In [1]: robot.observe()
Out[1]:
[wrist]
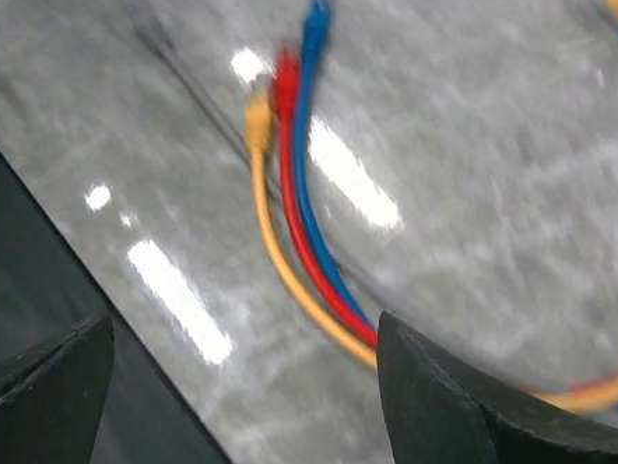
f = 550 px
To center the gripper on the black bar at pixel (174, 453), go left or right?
Left
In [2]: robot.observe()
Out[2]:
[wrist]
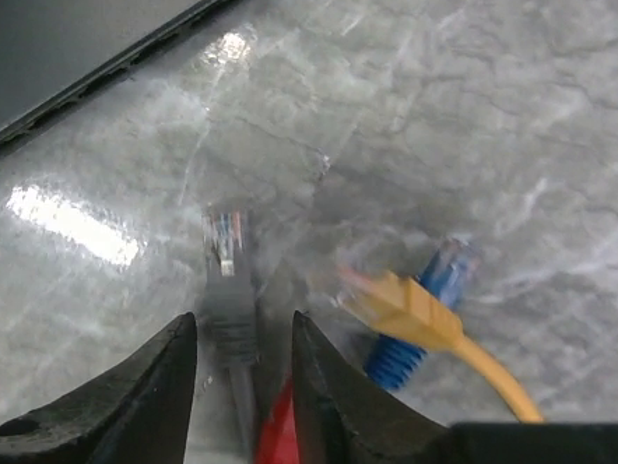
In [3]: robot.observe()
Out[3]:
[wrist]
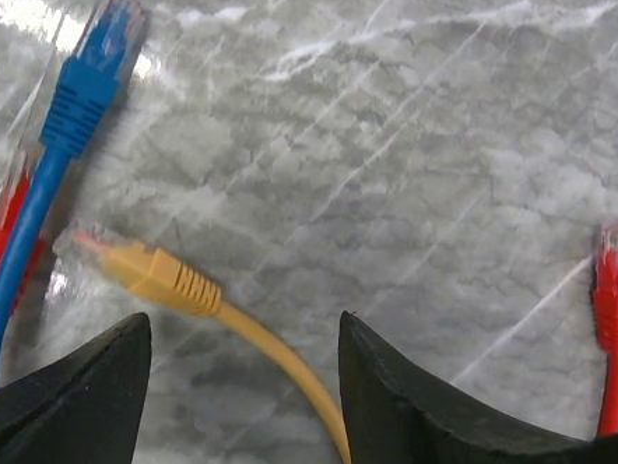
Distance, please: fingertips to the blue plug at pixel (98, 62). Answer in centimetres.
Approximately 7.7 centimeters
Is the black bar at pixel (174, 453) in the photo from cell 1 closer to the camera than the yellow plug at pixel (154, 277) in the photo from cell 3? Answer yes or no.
No
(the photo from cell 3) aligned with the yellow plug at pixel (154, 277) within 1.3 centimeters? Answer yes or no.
No
